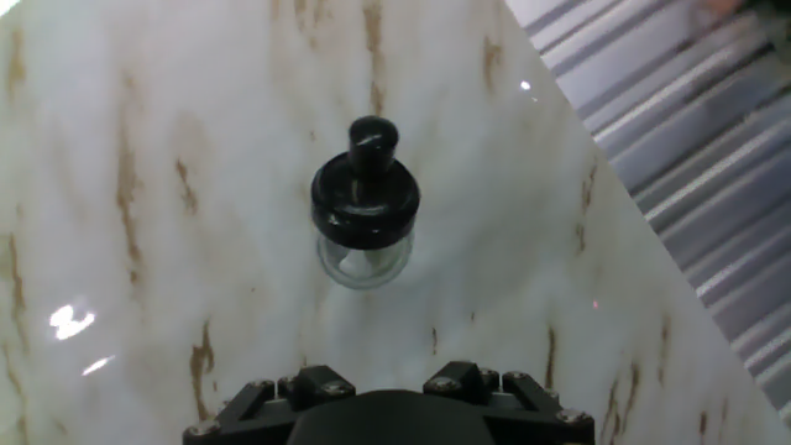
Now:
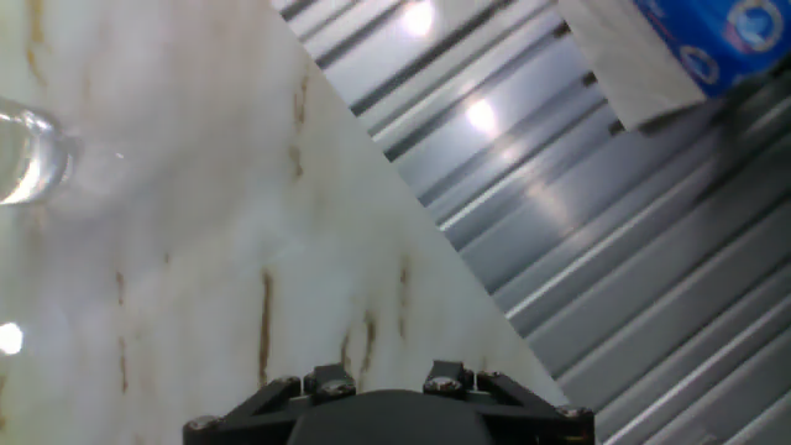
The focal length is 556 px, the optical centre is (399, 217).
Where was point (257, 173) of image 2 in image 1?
[549, 246]
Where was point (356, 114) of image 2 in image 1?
[630, 195]
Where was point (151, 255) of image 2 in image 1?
[462, 313]
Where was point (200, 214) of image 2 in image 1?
[502, 280]
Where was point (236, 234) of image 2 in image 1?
[530, 296]
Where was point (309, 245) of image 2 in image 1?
[588, 306]
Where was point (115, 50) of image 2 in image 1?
[439, 142]
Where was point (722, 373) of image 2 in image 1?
out of view
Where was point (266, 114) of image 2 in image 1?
[558, 196]
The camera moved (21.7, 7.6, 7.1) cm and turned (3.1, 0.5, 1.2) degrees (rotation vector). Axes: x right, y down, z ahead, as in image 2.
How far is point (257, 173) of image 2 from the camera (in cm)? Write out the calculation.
Match in image 1: (549, 246)
Lens distortion: small
Without the rotation = (549, 246) rotated by (-3.1, -0.5, -1.2) degrees = (545, 273)
Parallax in x = 545 − 257 = 288 px
Pixels from centre = 545 − 399 = 146 px
Depth = (focal length × move right − pixels from centre × move ahead) ÷ parallax = (556 × 21.7 − 146 × 7.1) ÷ 288 = (12065.2 − 1036.6) ÷ 288 = 11028.6 ÷ 288 = 38.3 cm
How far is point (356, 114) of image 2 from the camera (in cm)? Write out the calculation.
Match in image 1: (630, 195)
Lens distortion: small
Without the rotation = (630, 195) rotated by (-3.1, -0.5, -1.2) degrees = (624, 220)
Parallax in x = 624 − 356 = 268 px
Pixels from centre = 624 − 399 = 225 px
Depth = (focal length × move right − pixels from centre × move ahead) ÷ parallax = (556 × 21.7 − 225 × 7.1) ÷ 268 = (12065.2 − 1597.5) ÷ 268 = 10467.7 ÷ 268 = 39.1 cm
